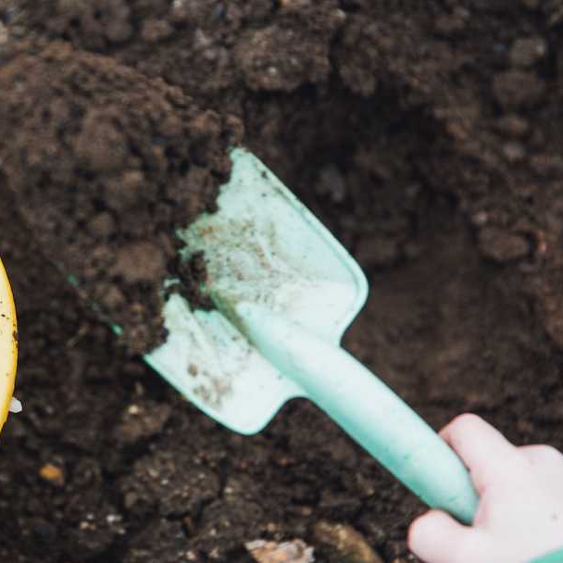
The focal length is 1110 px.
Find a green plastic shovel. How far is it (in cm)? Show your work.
Pixel: (292, 333)
Opposite edges: (195, 219), (466, 522)
Span in pixels = √((466 - 195)² + (522 - 219)²) = 407 px
True span ≈ 14.7 cm
Distance from the camera = focal length · true span / span in pixels = 1110 · 14.7 / 407 = 40.1 cm
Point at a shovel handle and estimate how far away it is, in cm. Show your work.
Pixel: (368, 413)
Opposite edges: (244, 318), (477, 507)
Span in pixels = √((477 - 244)² + (507 - 318)²) = 300 px
True span ≈ 10.0 cm
Distance from the camera = focal length · true span / span in pixels = 1110 · 10.0 / 300 = 37.0 cm
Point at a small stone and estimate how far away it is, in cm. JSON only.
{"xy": [350, 548], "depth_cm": 40.7}
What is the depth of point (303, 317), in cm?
40.6
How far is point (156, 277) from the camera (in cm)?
39.1
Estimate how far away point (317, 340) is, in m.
0.39
